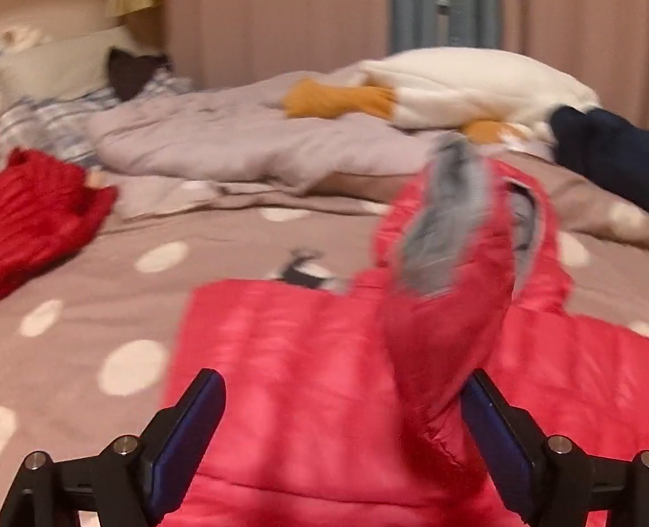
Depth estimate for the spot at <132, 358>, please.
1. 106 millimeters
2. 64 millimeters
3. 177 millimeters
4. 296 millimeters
4

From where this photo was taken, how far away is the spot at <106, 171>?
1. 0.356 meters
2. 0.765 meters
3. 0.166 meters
2

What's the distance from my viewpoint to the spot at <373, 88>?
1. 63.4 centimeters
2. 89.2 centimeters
1

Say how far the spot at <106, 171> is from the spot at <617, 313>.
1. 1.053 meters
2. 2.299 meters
1

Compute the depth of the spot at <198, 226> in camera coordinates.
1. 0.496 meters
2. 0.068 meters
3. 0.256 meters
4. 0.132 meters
1

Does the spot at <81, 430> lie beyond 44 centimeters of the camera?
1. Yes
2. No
2

